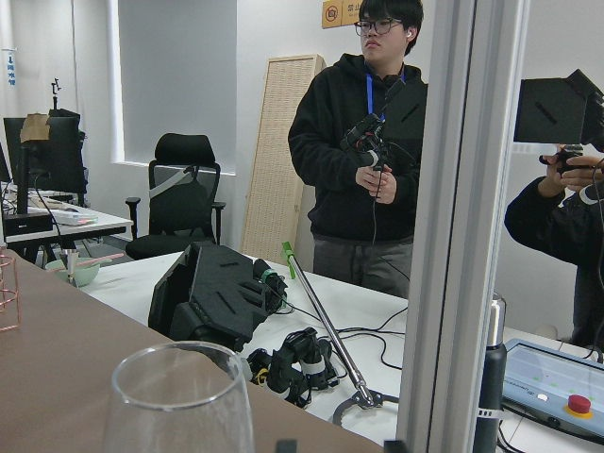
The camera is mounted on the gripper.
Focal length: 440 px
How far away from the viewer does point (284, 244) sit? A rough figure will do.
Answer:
129 cm.
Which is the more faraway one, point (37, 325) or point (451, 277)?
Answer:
Point (37, 325).
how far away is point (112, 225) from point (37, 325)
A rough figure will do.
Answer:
137 cm.
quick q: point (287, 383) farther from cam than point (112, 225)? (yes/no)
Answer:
No.
